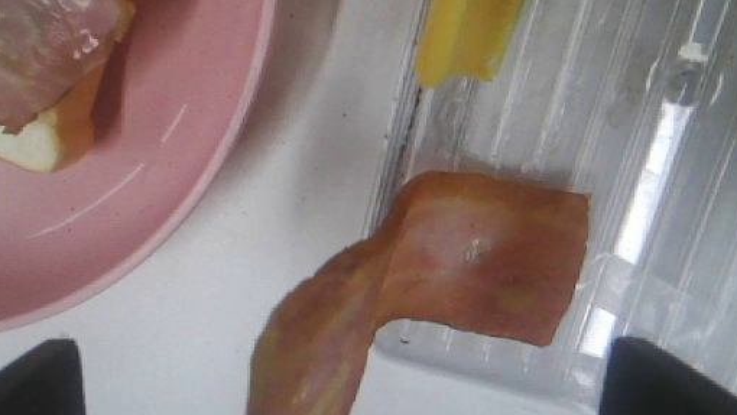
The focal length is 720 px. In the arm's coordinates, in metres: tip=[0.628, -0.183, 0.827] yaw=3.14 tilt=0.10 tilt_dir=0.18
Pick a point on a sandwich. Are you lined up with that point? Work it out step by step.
Sandwich: at (5, 12)
Where the gripper would land: (347, 355)
Offset right in the picture ≈ -0.080 m
Offset up in the picture ≈ 0.052 m
Picture right, in the arm's axes = (cos(yaw), sin(yaw)) = (cos(3.14), sin(3.14)) = (-1.000, 0.002)
Picture up, in the arm's axes = (-sin(yaw), cos(yaw)) = (-0.002, -1.000)
Move = offset right * picture right + offset up * picture up = -0.080 * (-1.000, 0.002) + 0.052 * (-0.002, -1.000) = (0.080, -0.052) m
New position = tip + move = (0.628, -0.183) + (0.080, -0.052) = (0.708, -0.235) m
Length of the move = sqrt(0.080^2 + (-0.052)^2) = 0.095 m
Lined up (within 0.02 m)? 0.095 >= 0.02, so no
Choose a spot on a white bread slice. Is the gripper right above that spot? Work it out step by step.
White bread slice: at (57, 139)
Where the gripper would land: (347, 355)
Offset right in the picture ≈ -0.074 m
Offset up in the picture ≈ 0.022 m
Picture right, in the arm's axes = (cos(yaw), sin(yaw)) = (cos(3.14), sin(3.14)) = (-1.000, 0.002)
Picture up, in the arm's axes = (-sin(yaw), cos(yaw)) = (-0.002, -1.000)
Move = offset right * picture right + offset up * picture up = -0.074 * (-1.000, 0.002) + 0.022 * (-0.002, -1.000) = (0.074, -0.022) m
New position = tip + move = (0.628, -0.183) + (0.074, -0.022) = (0.702, -0.205) m
Length of the move = sqrt(0.074^2 + (-0.022)^2) = 0.077 m
Lined up (within 0.02 m)? 0.077 >= 0.02, so no
